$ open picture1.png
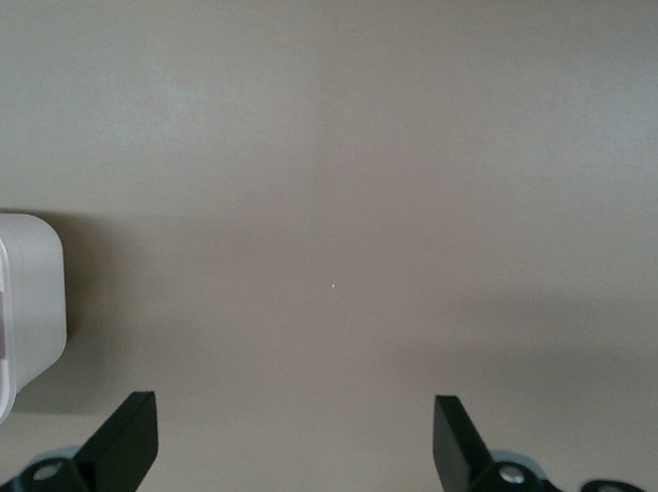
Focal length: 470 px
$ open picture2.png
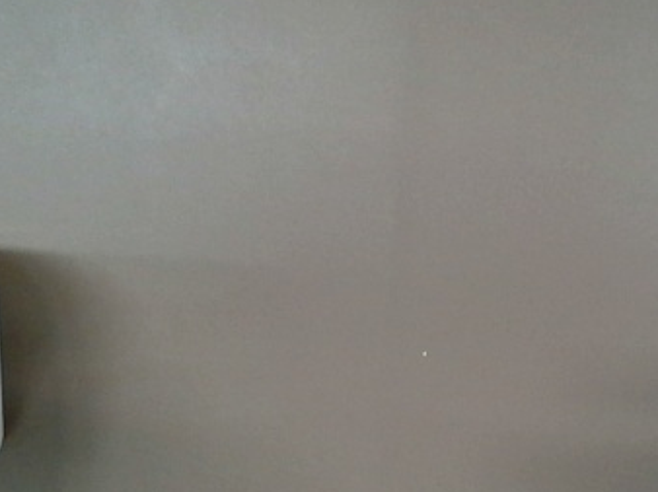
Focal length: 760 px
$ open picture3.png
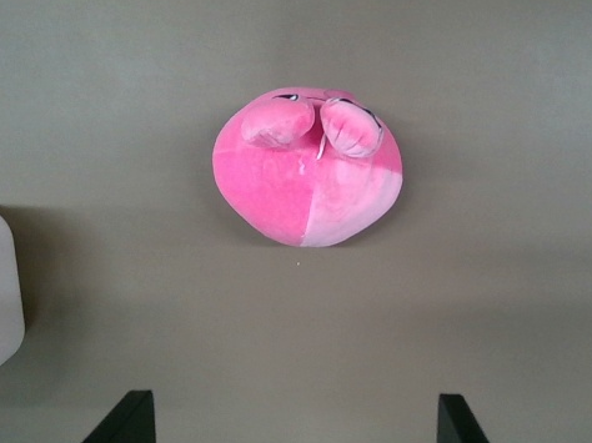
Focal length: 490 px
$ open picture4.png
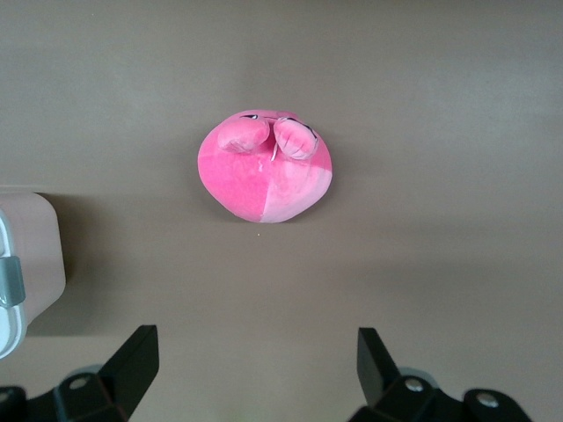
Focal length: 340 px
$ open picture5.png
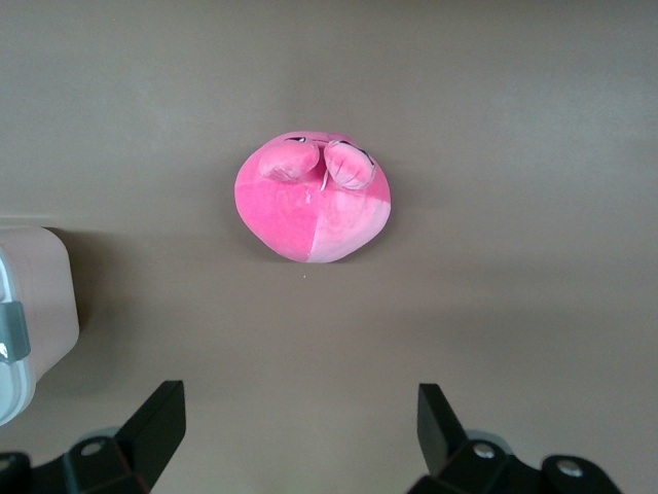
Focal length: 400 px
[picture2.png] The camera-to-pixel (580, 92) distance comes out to 53.7 cm.
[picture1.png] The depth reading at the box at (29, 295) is 49.9 cm.
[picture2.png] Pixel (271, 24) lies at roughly 57.0 cm from the camera.
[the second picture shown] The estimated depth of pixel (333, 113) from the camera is 56.8 cm.
